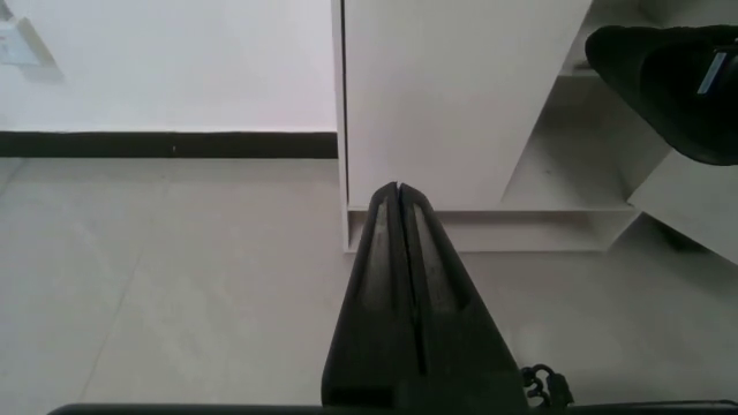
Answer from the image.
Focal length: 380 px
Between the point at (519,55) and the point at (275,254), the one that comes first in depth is the point at (519,55).
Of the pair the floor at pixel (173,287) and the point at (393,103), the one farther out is the floor at pixel (173,287).
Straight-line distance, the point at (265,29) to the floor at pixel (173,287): 39.8 cm.
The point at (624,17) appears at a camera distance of 48.4 cm.
